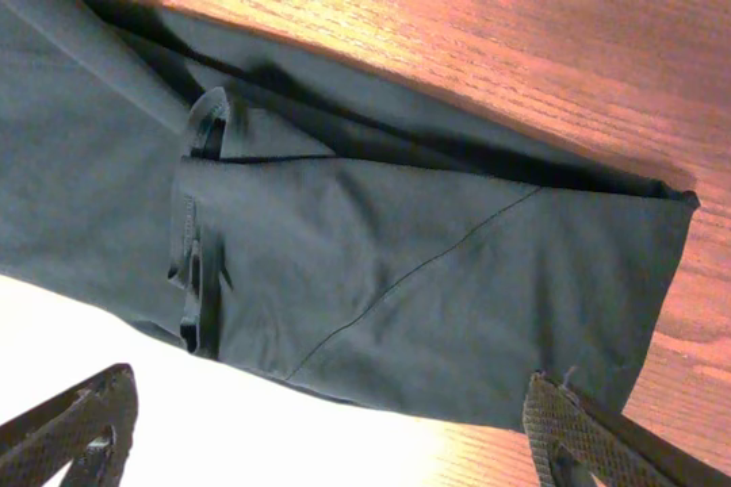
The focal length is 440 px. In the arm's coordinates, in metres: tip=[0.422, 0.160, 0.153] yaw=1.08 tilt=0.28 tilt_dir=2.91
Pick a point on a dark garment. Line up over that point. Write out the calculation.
Dark garment: at (377, 250)
Where the gripper would land: (352, 265)
Offset right in the image ≈ 0.012 m
Offset up in the image ≈ 0.009 m
Image right, in the arm's axes = (cos(yaw), sin(yaw)) = (cos(1.08), sin(1.08)) = (0.471, 0.882)
Image up, in the arm's axes = (-sin(yaw), cos(yaw)) = (-0.882, 0.471)
Move = offset right × image right + offset up × image up = 0.012 × (0.471, 0.882) + 0.009 × (-0.882, 0.471) = (-0.002, 0.015) m
New position = tip + move = (0.422, 0.160) + (-0.002, 0.015) = (0.420, 0.175) m
Distance to move = √((-0.002)² + 0.015²) = 0.015 m
Lined up before the move (within 0.02 m)? 0.015 < 0.02, so yes
